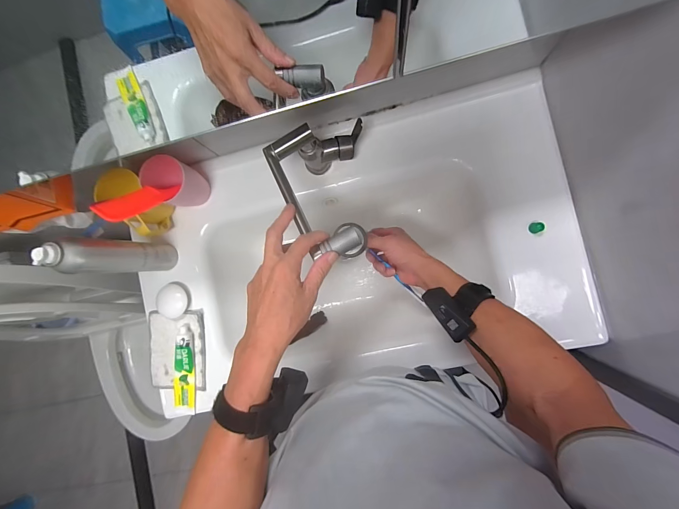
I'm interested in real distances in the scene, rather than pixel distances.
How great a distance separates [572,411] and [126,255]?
612mm

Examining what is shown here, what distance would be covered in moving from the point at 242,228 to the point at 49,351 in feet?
4.598

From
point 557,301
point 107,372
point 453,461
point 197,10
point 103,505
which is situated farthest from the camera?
point 103,505

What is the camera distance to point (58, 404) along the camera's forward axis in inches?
55.58

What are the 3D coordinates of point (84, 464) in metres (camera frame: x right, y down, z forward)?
(-1.143, 0.941, 1.414)

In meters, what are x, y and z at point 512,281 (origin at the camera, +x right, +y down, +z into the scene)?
(0.293, 0.046, 0.537)

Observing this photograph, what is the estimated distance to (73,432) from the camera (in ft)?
4.645

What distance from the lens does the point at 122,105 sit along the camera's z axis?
61.7 cm

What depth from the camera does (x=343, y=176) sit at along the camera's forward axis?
590 millimetres

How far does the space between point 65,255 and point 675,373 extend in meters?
0.805

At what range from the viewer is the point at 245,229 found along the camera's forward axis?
62.3 centimetres

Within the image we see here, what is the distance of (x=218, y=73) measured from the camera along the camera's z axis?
396 millimetres

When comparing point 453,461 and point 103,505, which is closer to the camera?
point 453,461

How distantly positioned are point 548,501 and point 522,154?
0.490 m

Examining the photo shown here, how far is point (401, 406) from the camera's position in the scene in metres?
0.337

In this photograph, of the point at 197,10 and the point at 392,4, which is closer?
the point at 197,10

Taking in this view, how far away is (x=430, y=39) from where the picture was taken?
566 millimetres

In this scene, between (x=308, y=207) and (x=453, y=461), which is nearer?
(x=453, y=461)

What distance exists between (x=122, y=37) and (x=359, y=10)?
0.987 metres

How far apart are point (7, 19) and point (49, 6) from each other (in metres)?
0.220

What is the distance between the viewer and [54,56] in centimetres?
150.9

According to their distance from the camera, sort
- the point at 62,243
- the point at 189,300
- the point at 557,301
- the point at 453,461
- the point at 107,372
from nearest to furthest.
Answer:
1. the point at 453,461
2. the point at 62,243
3. the point at 557,301
4. the point at 189,300
5. the point at 107,372

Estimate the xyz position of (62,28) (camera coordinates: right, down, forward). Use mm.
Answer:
(-1528, -1245, 1738)
